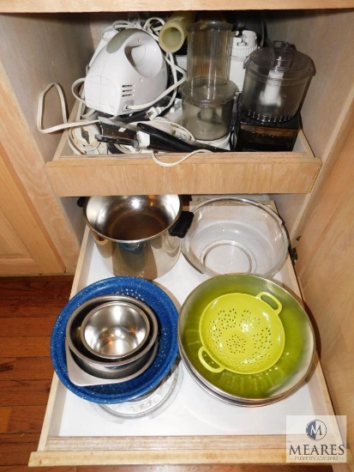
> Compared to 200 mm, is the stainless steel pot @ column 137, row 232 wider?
yes
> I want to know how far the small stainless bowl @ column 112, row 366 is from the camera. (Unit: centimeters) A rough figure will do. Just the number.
83
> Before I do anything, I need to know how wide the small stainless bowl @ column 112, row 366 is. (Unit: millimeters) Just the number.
175
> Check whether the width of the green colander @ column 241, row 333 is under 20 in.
yes
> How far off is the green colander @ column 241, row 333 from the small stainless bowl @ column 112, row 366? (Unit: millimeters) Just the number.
277
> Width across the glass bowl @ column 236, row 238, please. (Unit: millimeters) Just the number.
264
